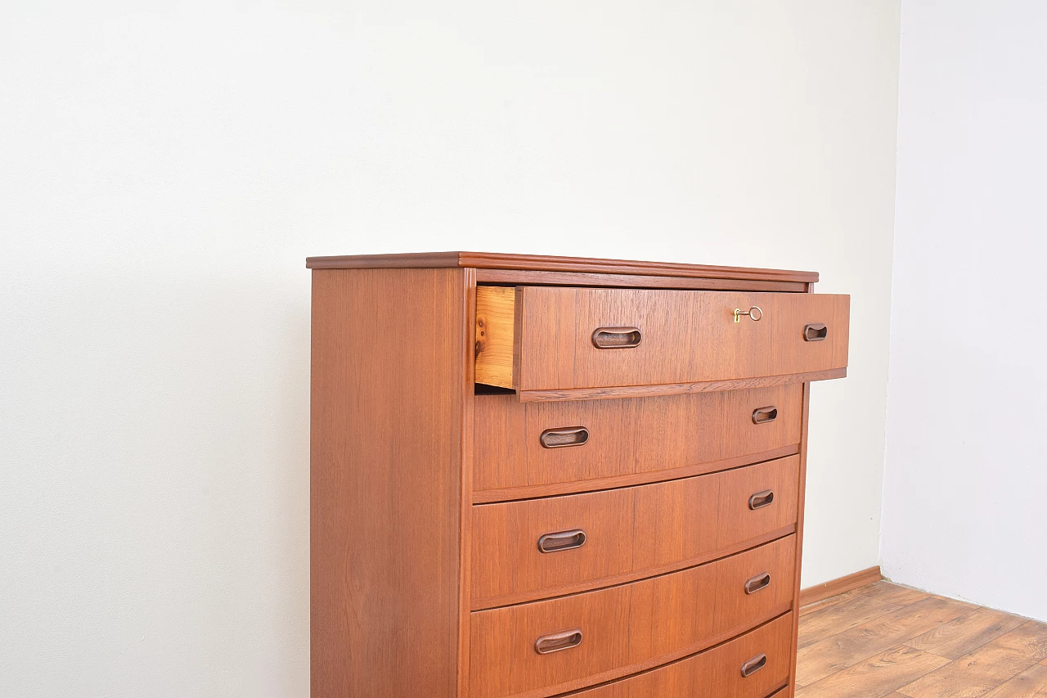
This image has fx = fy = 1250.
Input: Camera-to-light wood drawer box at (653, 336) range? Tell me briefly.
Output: It's roughly 2.15m from the lens.
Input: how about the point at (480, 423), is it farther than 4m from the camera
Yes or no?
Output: no
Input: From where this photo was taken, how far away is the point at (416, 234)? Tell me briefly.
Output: 2.80m.
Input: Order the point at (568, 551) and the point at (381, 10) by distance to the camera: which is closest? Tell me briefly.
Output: The point at (568, 551), I think.
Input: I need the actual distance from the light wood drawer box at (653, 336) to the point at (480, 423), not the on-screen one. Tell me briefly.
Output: Somewhere around 0.34m.
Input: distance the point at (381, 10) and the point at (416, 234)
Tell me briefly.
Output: I'd say 0.49m.
